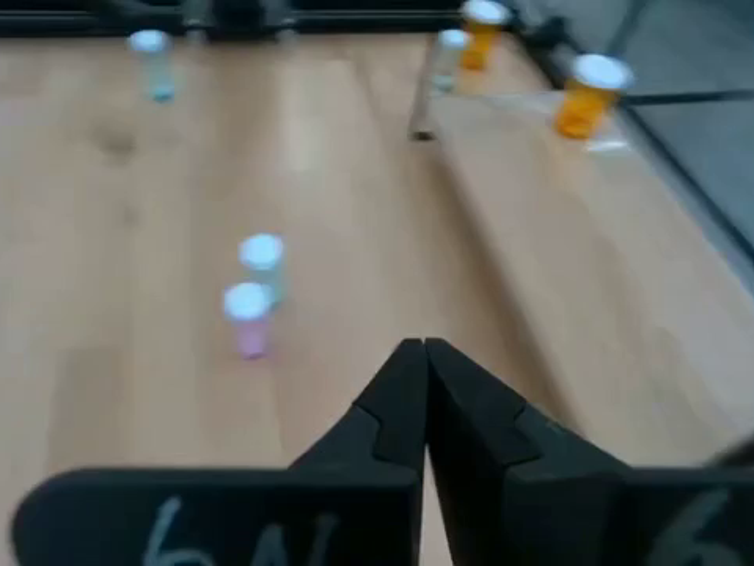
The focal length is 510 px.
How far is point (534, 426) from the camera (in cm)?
6.8
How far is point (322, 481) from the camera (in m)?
0.034
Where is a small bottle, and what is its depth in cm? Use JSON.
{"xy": [150, 41], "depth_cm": 48.5}
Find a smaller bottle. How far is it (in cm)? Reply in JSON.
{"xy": [454, 38], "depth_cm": 55.6}
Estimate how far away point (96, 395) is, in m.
0.338
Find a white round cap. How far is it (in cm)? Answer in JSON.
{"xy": [600, 71], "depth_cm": 45.6}
